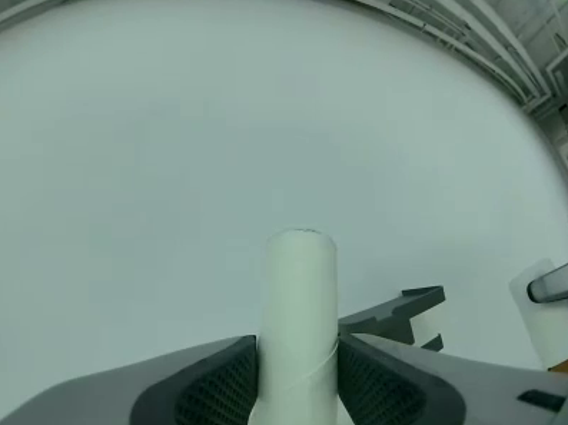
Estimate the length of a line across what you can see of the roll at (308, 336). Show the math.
Physical span ~ 4.1 cm
Opposite edges: (261, 332), (337, 339)
Span in pixels = sqrt((337 - 261)**2 + (339 - 332)**2) = 76 px
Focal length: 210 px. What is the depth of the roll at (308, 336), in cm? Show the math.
Distance = focal length * physical span / span in pixels = 210 * 4.1 / 76 = 11.3 cm
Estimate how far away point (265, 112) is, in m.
0.408
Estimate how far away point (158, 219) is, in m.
0.289
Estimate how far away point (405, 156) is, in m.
0.488
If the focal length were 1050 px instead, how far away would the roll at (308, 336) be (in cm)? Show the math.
Distance = focal length * physical span / span in pixels = 1050 * 4.1 / 76 = 56.6 cm
